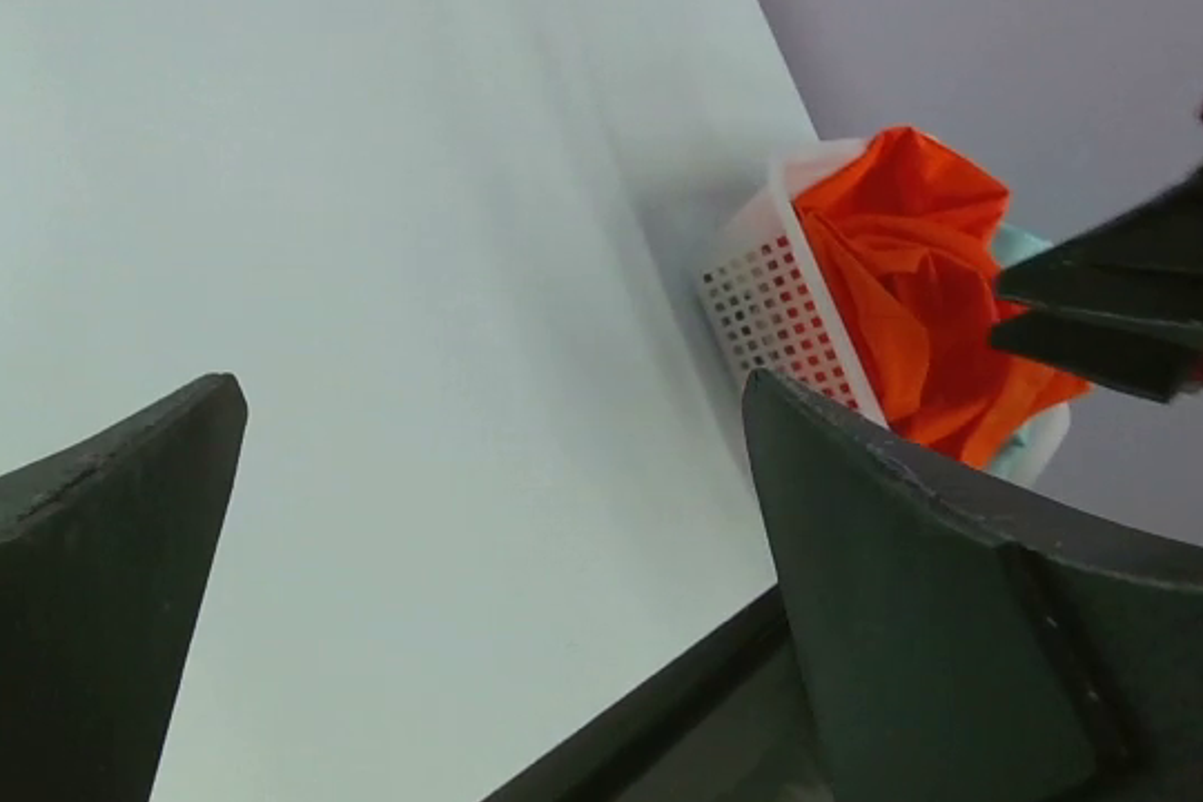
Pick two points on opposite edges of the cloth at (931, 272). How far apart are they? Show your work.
Actual size ≈ 21.7 cm
Edges: (875, 139), (1004, 442)
Size in pixels = √((1004 - 875)² + (442 - 139)²) = 329 px
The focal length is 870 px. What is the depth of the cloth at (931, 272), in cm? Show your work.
Distance = focal length · actual size / size in pixels = 870 · 21.7 / 329 = 57.4 cm
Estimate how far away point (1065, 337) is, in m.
0.428
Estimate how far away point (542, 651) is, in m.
0.412
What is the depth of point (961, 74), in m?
0.820
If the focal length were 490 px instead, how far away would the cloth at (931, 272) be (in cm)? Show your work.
Distance = focal length · actual size / size in pixels = 490 · 21.7 / 329 = 32.3 cm
